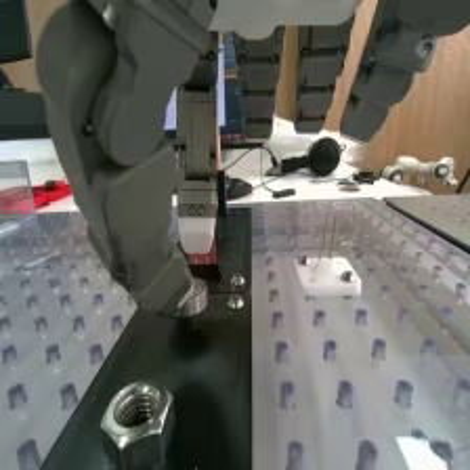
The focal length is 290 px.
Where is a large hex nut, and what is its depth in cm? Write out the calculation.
Position in the image: (135, 433)
Endpoints: (101, 425), (173, 425)
Span in the image = 173 - 101 = 72 px
True span ≈ 2.0 cm
Depth = focal length * true span / span in the image = 290 * 2.0 / 72 = 8.1 cm
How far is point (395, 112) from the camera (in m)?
2.414
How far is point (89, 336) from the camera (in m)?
0.163
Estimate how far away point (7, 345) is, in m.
0.160
